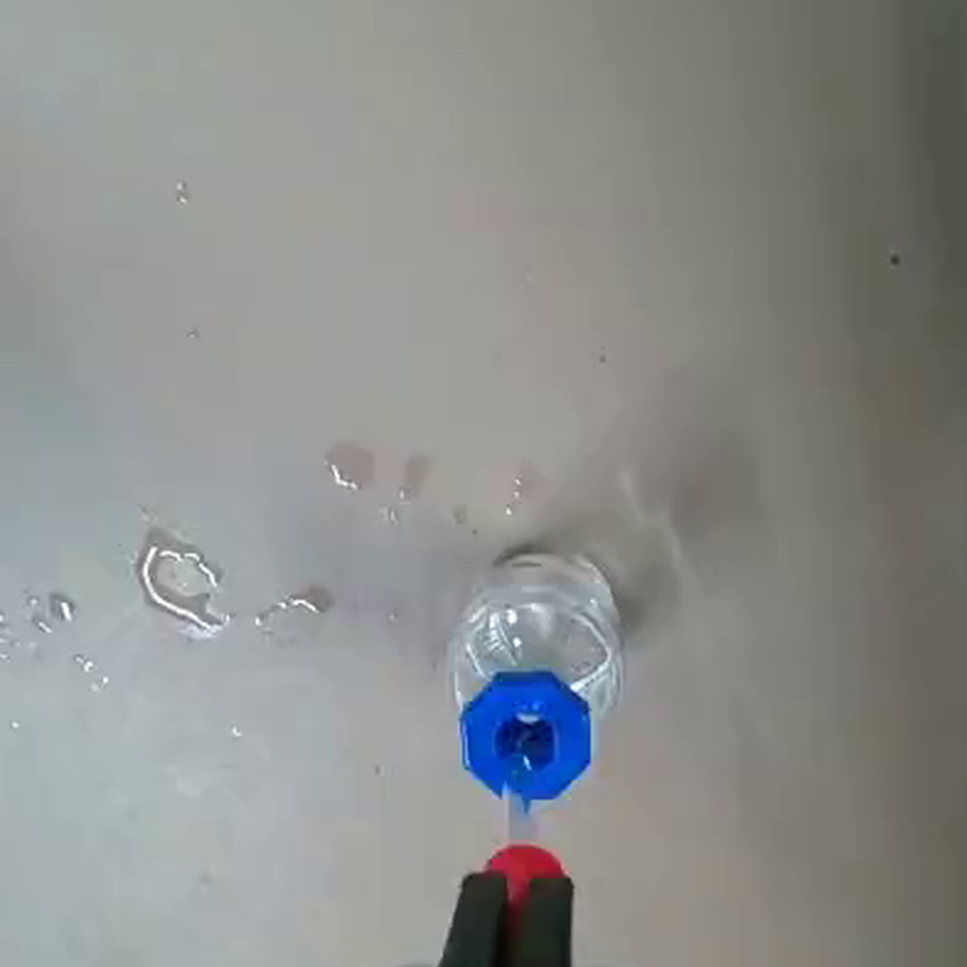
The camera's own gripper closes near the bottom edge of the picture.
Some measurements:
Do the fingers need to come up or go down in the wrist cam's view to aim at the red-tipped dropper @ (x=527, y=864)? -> up
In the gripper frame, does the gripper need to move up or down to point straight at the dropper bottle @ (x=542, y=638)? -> up
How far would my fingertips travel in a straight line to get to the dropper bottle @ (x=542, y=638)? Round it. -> 5 inches
